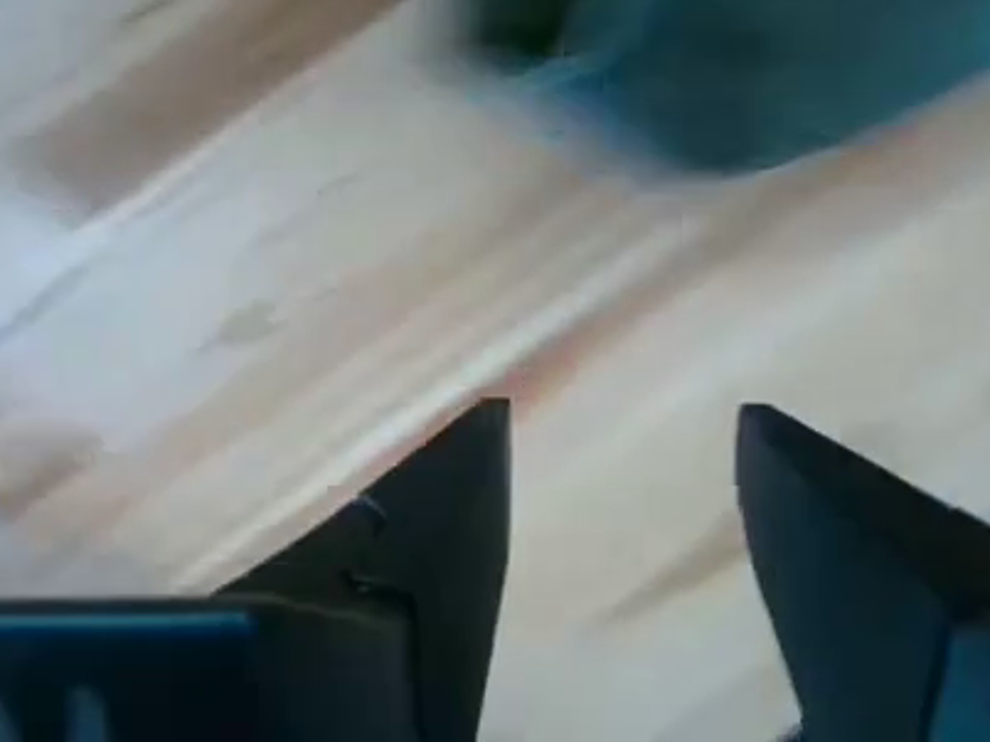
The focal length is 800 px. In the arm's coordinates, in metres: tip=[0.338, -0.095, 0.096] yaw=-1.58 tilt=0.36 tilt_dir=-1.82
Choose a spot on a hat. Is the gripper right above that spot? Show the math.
Hat: pixel (811, 28)
Spot straight below the gripper: (481, 234)
Error right in the image ~ 0.078 m
Error up in the image ~ 0.045 m
Image right, in the arm's axes = (cos(yaw), sin(yaw)) = (cos(-1.58), sin(-1.58)) = (-0.009, -1.000)
Image up, in the arm's axes = (-sin(yaw), cos(yaw)) = (1.000, -0.009)
Move = error right * image right + error up * image up = 0.078 * (-0.009, -1.000) + 0.045 * (1.000, -0.009) = (0.044, -0.078) m
Goal = tip + move = (0.338, -0.095) + (0.044, -0.078) = (0.382, -0.173) m
Length of the move = sqrt(0.044**2 + (-0.078)**2) = 0.090 m
Lined up (within 0.02 m)? 0.090 >= 0.02, so no
